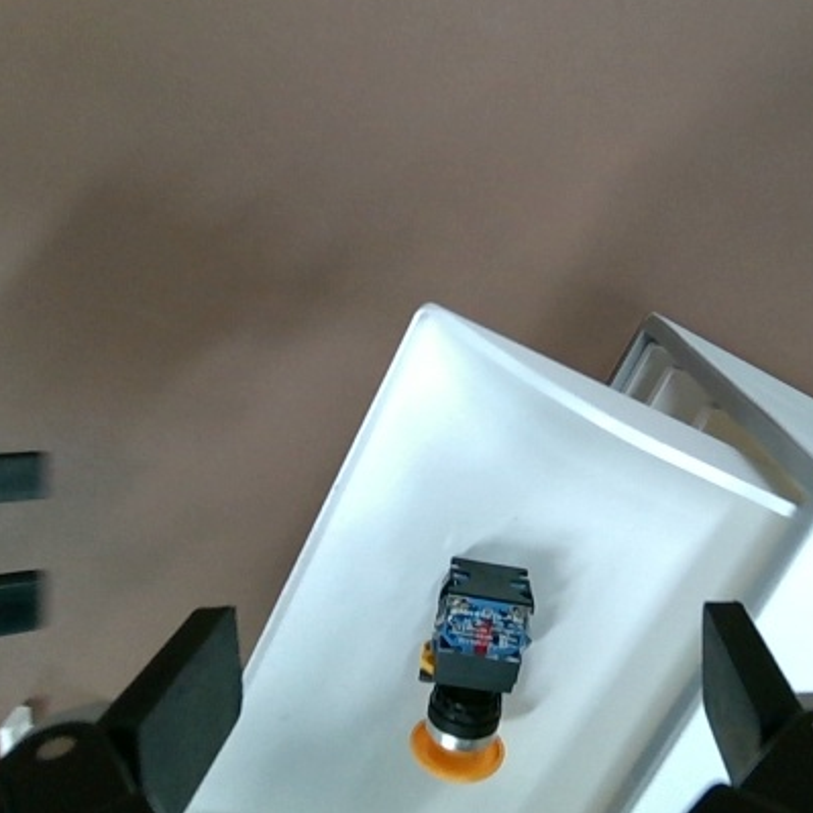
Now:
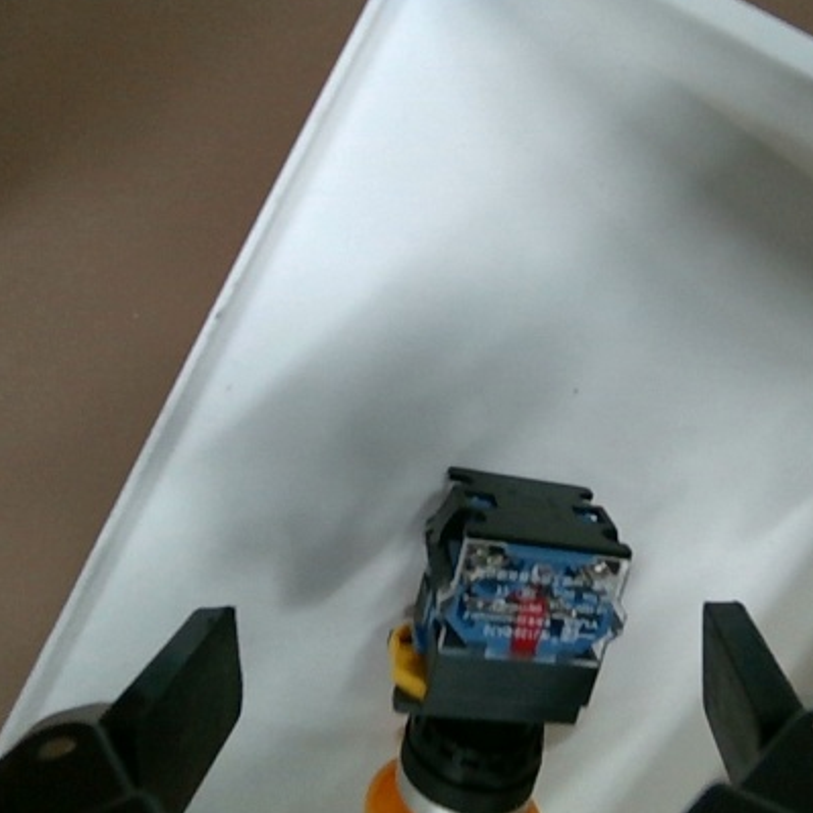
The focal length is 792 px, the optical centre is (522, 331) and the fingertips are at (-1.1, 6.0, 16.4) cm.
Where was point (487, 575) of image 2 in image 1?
[459, 613]
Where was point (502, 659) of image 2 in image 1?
[470, 655]
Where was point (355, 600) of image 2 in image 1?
[413, 625]
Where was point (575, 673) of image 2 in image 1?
[508, 665]
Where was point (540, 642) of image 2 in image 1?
[489, 648]
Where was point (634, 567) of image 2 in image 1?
[544, 611]
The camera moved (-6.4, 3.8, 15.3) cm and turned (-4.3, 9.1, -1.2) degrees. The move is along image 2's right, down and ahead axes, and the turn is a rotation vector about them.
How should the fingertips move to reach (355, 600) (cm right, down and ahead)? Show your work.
Match in image 1: (413, 625)
Lens distortion: small
Corrected for the turn = (413, 625) rotated by (4.3, -9.1, 1.2) degrees = (280, 564)
Disparity in x = 280 - 355 = -75 px
Pixels from centre = 280 - 522 = -242 px
Depth = (focal length * move right - pixels from centre * move ahead) / disparity = (792 * (-6.4) - (-242) * 15.3) / (-75) = (-5068.8 - (-3702.6)) / (-75) = -1366.2 / (-75) = 18.2 cm
Right of the camera = (x - centre x) * depth / focal length = (355 - 522) * 18.2 / 792 = -3.8 cm
Down from the camera = (y - centre y) * depth / focal length = (600 - 331) * 18.2 / 792 = 6.2 cm
From the fingertips = (right, down, depth) - fingertips = (-3.8, 6.2, 18.2) - (-1.1, 6.0, 16.4) = (-2.7, 0.2, 1.8) cm
Is that point where the fingertips would close? no
